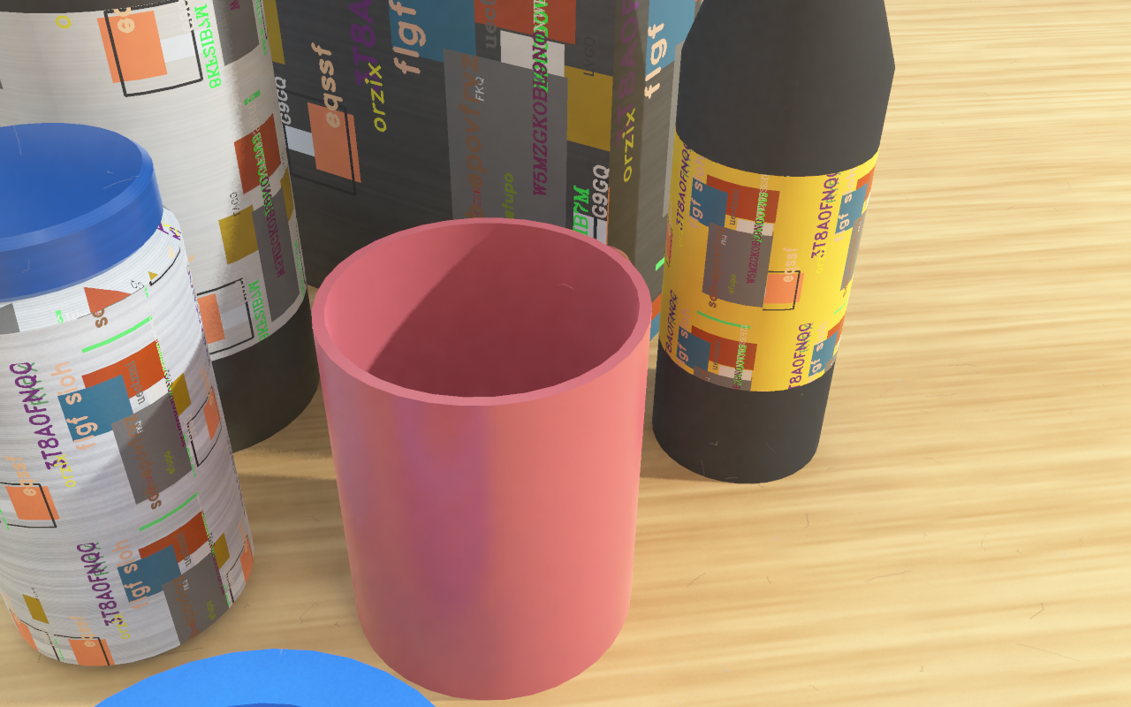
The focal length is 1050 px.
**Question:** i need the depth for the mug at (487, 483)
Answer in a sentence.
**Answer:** Looking through the camera, the mug at (487, 483) is about 24.0 centimetres away.

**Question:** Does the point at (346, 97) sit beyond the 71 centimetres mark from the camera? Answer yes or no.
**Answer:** no

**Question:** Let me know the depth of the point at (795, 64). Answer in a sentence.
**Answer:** Relative to the camera, the point at (795, 64) sits at a depth of 27.4 centimetres.

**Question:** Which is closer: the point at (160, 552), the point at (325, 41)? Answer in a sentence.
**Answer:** When the point at (160, 552) and the point at (325, 41) are compared by distance to the camera, the closer is the point at (160, 552).

